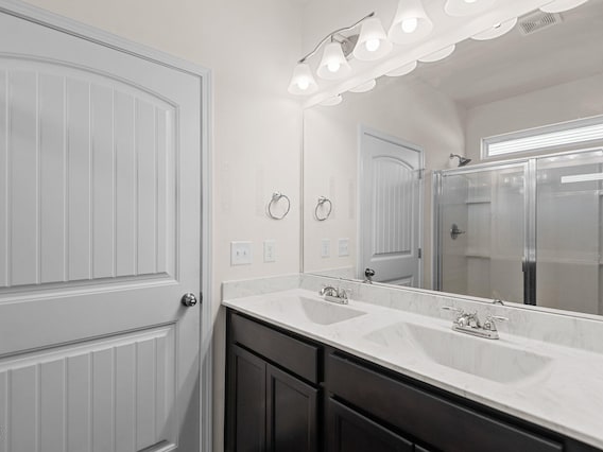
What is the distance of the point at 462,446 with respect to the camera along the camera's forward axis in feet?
2.64

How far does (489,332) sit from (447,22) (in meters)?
1.24

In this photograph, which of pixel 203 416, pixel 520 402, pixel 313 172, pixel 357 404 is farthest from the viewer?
pixel 313 172

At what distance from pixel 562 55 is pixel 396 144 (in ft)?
2.18

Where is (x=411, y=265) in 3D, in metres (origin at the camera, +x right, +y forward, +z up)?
(0.51, 1.54, -0.18)

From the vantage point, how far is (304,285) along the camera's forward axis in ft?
6.59

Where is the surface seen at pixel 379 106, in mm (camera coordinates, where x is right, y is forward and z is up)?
(392, 1676, 599)

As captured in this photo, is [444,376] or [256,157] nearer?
[444,376]

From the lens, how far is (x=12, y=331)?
3.80 feet

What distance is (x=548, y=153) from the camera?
1136mm

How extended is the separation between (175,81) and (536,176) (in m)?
1.53

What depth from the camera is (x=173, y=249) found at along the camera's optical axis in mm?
1531

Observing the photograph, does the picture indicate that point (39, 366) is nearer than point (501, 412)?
No

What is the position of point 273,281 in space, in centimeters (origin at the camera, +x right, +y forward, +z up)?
(-16, 190, -32)

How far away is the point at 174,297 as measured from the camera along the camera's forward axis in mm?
1528

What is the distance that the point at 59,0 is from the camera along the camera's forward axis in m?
1.25

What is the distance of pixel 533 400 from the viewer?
2.41ft

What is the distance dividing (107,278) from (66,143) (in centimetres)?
54

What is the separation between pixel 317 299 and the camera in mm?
1758

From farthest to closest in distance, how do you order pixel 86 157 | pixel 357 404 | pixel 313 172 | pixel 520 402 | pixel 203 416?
pixel 313 172, pixel 203 416, pixel 86 157, pixel 357 404, pixel 520 402

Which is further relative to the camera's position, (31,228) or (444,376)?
(31,228)

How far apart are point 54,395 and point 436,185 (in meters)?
1.70

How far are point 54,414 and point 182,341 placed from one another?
1.64 feet
